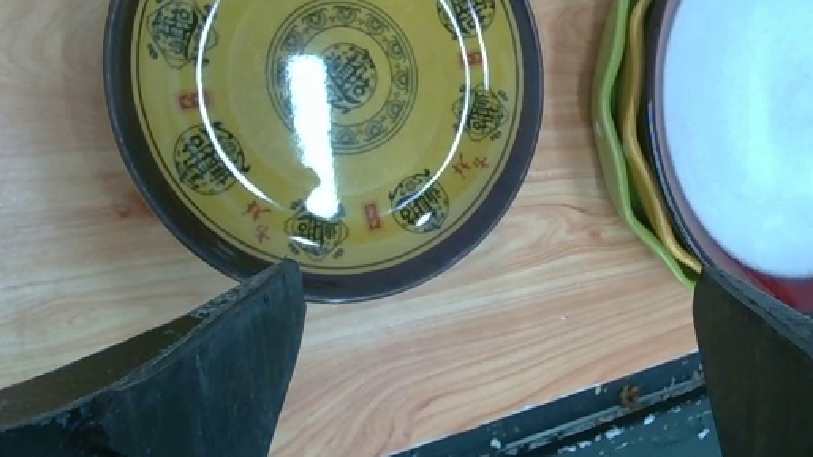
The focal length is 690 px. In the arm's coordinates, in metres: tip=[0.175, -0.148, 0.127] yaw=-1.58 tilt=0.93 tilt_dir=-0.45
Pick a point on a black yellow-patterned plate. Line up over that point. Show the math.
Black yellow-patterned plate: at (326, 67)
Where the gripper would land: (346, 224)
Error right in the image: about -0.008 m
Error up in the image: about 0.055 m
Image right, in the arm's axes = (cos(yaw), sin(yaw)) = (cos(-1.58), sin(-1.58)) = (-0.009, -1.000)
Image up, in the arm's axes = (-sin(yaw), cos(yaw)) = (1.000, -0.009)
Move = error right * image right + error up * image up = -0.008 * (-0.009, -1.000) + 0.055 * (1.000, -0.009) = (0.055, 0.008) m
Target = tip + move = (0.175, -0.148) + (0.055, 0.008) = (0.230, -0.140) m
Distance to move = sqrt(0.055^2 + 0.008^2) = 0.056 m
Lined up before the move (within 0.02 m)? 0.056 >= 0.02, so no
